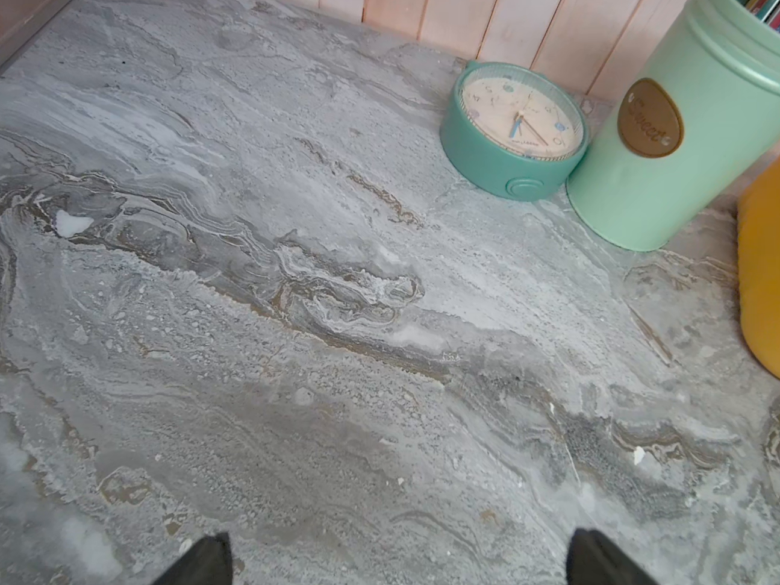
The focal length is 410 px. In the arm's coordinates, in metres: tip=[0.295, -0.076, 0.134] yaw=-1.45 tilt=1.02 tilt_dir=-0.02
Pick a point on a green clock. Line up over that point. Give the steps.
Green clock: pixel (512, 134)
Going straight down, the gripper lands at: (347, 560)
Gap right in the image ~ 0.112 m
Gap up in the image ~ 0.281 m
Image right, in the arm's axes = (cos(yaw), sin(yaw)) = (cos(-1.45), sin(-1.45)) = (0.121, -0.993)
Image up, in the arm's axes = (-sin(yaw), cos(yaw)) = (0.993, 0.121)
Move = gap right * image right + gap up * image up = 0.112 * (0.121, -0.993) + 0.281 * (0.993, 0.121) = (0.293, -0.077) m
Goal = tip + move = (0.295, -0.076) + (0.293, -0.077) = (0.588, -0.153) m
Distance to move = sqrt(0.293**2 + (-0.077)**2) = 0.303 m
Lined up already (within 0.02 m)? 0.303 >= 0.02, so no
